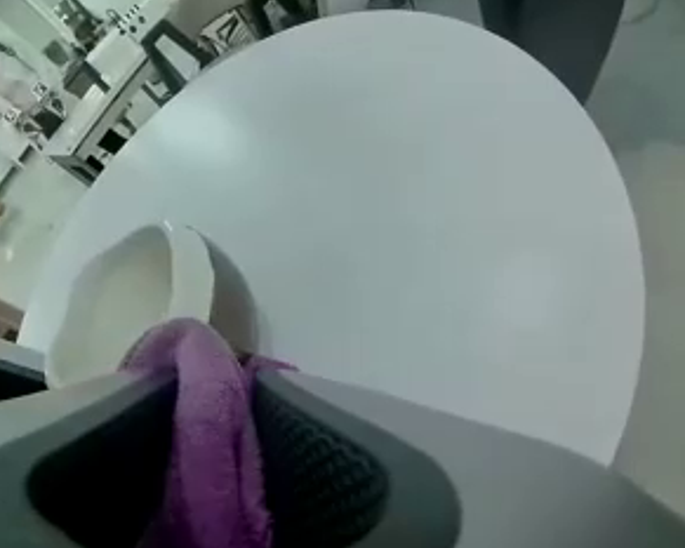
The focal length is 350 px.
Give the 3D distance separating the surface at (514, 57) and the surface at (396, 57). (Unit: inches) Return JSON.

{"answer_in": 3.1}

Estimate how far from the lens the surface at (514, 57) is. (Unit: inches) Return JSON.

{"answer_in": 7.5}

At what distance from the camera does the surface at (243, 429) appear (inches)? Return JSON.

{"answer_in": 3.9}

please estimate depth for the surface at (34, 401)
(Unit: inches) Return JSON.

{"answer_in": 2.4}

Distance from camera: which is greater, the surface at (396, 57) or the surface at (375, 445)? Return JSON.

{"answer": "surface at (396, 57)"}

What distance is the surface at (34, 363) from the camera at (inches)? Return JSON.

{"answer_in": 5.9}

